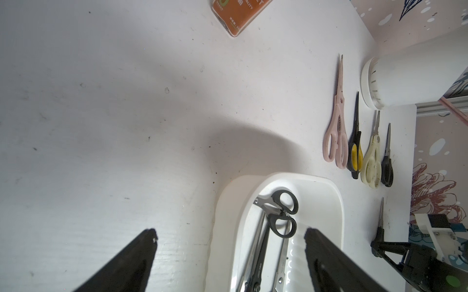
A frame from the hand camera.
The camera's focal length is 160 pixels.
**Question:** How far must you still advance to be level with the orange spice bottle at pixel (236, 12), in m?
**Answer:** Ignoring sideways offset, the orange spice bottle at pixel (236, 12) is ahead of the fingertips along the gripper's axis by 0.151 metres.

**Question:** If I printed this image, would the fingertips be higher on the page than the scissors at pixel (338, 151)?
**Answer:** No.

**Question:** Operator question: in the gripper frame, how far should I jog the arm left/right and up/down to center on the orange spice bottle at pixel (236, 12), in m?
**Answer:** To line the gripper up with the orange spice bottle at pixel (236, 12) in its own frame, it should move 0.006 metres right and 0.125 metres up.

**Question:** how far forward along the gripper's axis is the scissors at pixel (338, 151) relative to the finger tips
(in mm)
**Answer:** Along where the gripper points, the separation between its tips and the scissors at pixel (338, 151) is 211 millimetres.

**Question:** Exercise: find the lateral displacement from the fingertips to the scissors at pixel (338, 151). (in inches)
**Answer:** The lateral shift required before the jaws line up with the scissors at pixel (338, 151) is 8.1 inches right.

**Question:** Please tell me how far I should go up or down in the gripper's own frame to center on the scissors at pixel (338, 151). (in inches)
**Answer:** The up/down move of the end effector in its own frame that lines it up with the scissors at pixel (338, 151) is 2.7 inches down.

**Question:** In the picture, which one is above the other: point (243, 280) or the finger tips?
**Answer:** The finger tips appear above point (243, 280) in the picture.

